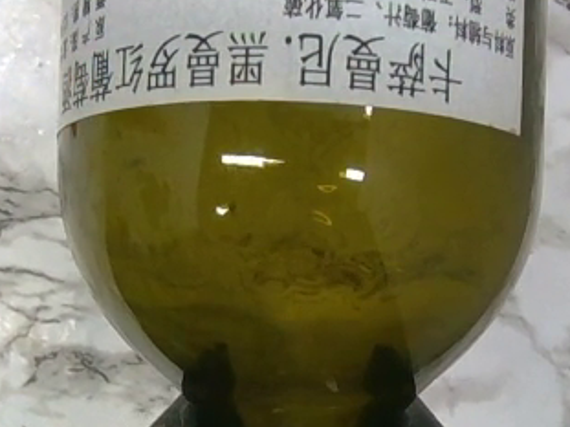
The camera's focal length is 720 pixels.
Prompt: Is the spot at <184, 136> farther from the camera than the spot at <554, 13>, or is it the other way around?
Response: spot at <554, 13>

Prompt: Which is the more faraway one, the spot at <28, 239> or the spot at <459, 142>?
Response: spot at <28, 239>

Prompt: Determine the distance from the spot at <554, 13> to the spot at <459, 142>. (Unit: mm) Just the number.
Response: 174

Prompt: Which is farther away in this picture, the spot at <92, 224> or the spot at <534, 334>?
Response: spot at <534, 334>

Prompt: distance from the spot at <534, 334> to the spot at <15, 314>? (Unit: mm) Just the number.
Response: 174

